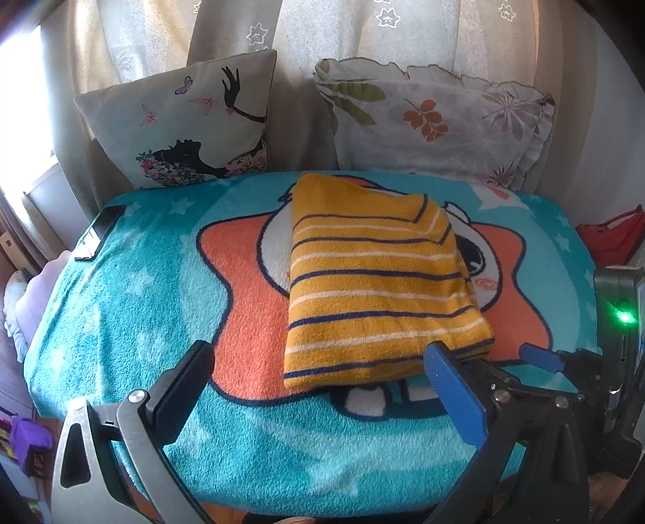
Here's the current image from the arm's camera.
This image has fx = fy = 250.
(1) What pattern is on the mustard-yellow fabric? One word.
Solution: Stripes
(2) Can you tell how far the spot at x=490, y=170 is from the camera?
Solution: about 15.8in
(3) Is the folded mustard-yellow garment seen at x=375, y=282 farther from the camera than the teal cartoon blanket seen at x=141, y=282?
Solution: nope
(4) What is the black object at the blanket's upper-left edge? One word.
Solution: Phone
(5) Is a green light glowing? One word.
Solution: Yes
